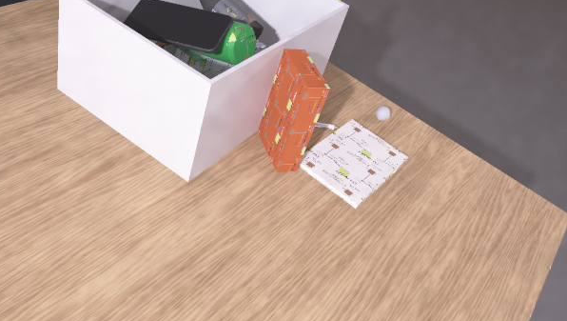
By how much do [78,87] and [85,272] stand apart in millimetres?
305

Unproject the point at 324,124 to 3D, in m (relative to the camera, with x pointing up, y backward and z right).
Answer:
(0.062, -0.953, 0.071)

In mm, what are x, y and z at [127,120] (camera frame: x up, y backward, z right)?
(57, -785, -220)

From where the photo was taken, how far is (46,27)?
947 millimetres

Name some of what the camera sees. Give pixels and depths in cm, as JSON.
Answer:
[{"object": "phone", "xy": [179, 25], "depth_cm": 80.3}, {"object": "book", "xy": [352, 162], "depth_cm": 89.5}, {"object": "box", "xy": [292, 110], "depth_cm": 78.1}]

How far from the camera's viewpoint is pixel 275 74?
82.8cm

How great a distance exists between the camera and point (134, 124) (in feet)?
2.563

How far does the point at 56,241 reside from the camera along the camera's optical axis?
650 mm

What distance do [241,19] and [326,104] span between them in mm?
225

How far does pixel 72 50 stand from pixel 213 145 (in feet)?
0.783

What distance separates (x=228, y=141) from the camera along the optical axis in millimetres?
820

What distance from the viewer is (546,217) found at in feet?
3.104

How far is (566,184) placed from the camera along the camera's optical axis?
236.6 centimetres

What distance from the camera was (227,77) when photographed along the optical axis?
695 mm

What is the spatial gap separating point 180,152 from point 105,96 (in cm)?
14.2
